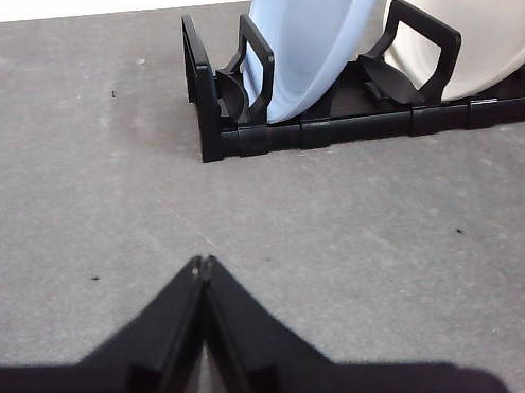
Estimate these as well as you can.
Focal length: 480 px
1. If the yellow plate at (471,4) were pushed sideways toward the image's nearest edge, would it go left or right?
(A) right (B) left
A
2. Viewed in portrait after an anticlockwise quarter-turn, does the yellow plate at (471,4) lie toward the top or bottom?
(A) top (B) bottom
A
